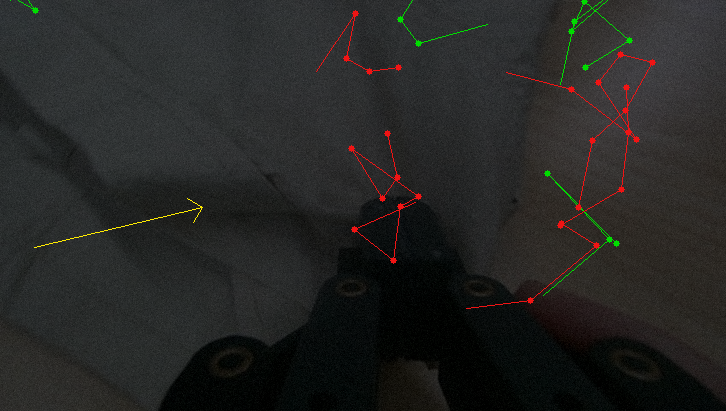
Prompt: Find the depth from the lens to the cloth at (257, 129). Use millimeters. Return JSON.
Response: {"value_mm": 128}

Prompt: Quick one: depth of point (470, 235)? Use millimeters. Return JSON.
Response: {"value_mm": 100}

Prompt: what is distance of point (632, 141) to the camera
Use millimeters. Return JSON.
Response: {"value_mm": 146}

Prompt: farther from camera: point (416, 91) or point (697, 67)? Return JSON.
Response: {"value": "point (697, 67)"}

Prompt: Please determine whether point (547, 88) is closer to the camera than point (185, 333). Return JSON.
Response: {"value": false}

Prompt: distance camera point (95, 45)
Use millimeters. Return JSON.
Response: {"value_mm": 163}

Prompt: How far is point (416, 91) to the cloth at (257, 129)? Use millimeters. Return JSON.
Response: {"value_mm": 56}

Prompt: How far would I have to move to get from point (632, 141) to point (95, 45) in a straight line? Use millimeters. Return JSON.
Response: {"value_mm": 230}

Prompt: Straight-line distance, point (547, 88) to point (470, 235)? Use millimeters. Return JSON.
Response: {"value_mm": 96}

